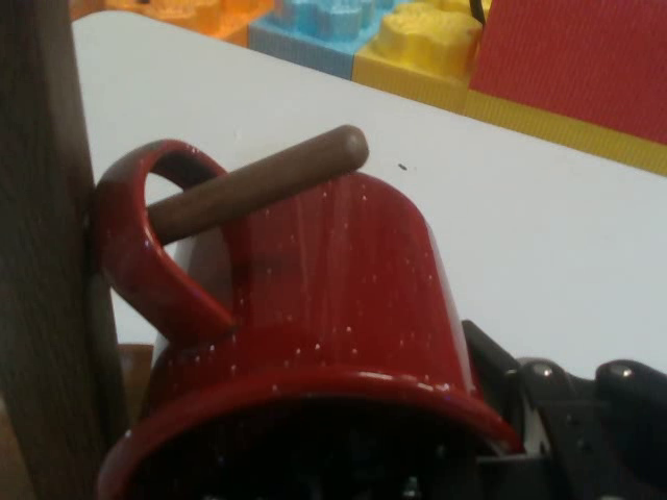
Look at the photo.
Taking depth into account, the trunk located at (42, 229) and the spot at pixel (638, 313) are 32.7cm apart.
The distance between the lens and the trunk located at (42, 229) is 12.3cm.
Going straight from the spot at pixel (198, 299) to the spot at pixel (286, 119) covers 36.8cm.
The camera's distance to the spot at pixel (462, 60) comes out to 77.9cm.
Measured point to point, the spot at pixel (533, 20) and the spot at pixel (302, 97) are 33.6cm apart.
